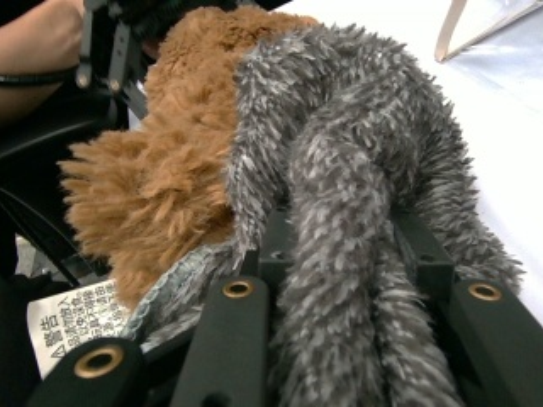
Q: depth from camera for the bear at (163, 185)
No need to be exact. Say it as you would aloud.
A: Thirteen centimetres.
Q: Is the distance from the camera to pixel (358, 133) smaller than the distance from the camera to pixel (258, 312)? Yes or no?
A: No.
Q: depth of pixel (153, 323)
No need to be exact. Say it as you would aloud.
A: Ten centimetres.
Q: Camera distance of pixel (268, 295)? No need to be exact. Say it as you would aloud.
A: Seven centimetres.
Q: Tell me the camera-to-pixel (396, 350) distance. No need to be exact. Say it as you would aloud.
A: Six centimetres.
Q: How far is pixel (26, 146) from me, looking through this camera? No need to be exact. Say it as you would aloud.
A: Forty-one centimetres.
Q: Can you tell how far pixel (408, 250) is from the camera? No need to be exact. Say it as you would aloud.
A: Eight centimetres.
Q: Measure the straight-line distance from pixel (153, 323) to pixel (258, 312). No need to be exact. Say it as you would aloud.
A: Four centimetres.
